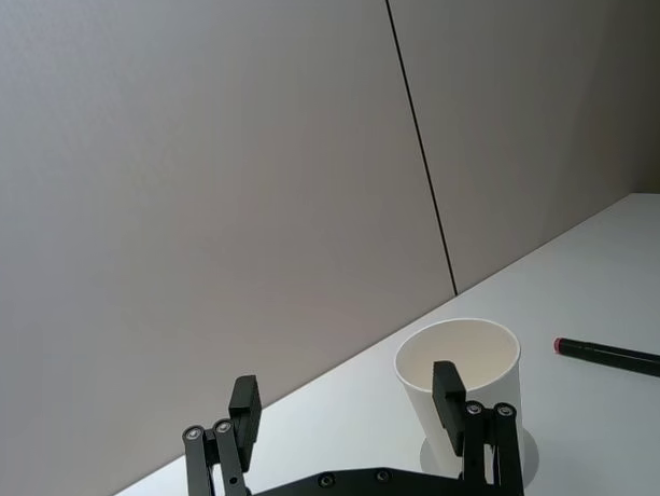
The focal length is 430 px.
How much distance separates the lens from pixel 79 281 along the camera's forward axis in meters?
0.392

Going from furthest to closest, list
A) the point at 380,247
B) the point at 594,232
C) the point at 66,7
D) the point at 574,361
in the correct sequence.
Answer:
the point at 594,232 > the point at 380,247 > the point at 574,361 > the point at 66,7

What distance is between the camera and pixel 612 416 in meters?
0.350

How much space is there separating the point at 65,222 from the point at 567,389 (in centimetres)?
48.4

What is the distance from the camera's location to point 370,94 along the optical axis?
19.98 inches

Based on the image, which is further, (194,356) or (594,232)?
(594,232)

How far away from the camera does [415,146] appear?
54.8 cm

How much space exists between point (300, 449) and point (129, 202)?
0.292 m

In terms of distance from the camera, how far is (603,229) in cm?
68.6

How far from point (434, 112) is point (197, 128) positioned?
0.306 metres

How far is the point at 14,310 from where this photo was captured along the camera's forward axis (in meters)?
0.371

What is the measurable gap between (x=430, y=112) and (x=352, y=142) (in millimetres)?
124

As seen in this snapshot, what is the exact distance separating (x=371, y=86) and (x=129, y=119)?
274 millimetres

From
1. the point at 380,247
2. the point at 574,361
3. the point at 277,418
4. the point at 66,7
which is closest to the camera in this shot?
the point at 66,7

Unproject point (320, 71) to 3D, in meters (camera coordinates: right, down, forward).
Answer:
(-0.011, -0.198, 0.473)

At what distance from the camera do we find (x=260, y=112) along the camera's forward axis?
44.9cm

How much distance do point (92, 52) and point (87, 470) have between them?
1.301 ft

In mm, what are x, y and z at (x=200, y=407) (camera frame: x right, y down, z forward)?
(-141, 173, 463)

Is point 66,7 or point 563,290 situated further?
point 563,290

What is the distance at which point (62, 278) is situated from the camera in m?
0.385

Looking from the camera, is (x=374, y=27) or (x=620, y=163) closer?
(x=374, y=27)

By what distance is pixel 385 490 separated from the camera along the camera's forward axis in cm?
12.5

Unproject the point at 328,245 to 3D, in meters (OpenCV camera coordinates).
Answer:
(-0.001, -0.003, 0.510)
